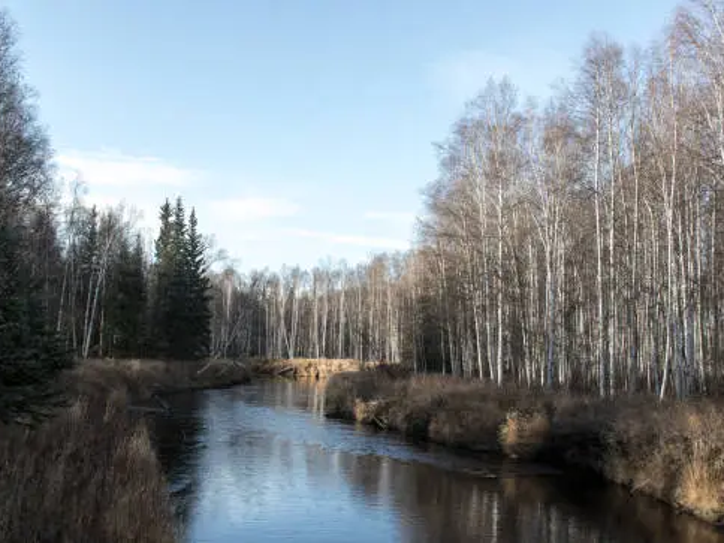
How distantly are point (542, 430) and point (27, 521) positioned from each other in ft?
48.9

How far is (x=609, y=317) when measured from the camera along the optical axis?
22485 mm

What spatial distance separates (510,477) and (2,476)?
12149mm

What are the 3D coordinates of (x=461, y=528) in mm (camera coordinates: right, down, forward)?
(1849, 4776, 12400)

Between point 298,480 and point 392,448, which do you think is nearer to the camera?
point 298,480

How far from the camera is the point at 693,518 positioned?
13047 millimetres

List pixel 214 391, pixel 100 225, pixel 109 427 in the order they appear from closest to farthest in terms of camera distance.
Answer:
pixel 109 427 < pixel 214 391 < pixel 100 225

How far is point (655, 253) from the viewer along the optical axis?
21763 mm

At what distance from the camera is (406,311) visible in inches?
2036

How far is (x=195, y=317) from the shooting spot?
1958 inches

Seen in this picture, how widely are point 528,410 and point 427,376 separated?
10.1m

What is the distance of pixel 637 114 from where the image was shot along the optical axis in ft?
73.1

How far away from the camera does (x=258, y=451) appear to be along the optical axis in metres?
20.0

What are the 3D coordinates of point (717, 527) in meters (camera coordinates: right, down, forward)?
(6.68, 4.81, 12.43)

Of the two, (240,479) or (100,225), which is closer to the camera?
(240,479)

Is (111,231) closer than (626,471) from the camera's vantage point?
No

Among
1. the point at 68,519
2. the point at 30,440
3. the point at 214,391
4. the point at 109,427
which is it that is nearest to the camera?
the point at 68,519

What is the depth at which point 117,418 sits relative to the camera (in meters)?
16.2

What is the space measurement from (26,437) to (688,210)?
19.7 m

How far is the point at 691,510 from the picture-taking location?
1327cm

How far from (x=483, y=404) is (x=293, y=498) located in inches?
361

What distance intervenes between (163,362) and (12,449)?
32283mm

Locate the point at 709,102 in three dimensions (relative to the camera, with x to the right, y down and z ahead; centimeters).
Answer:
(975, -474, 1854)
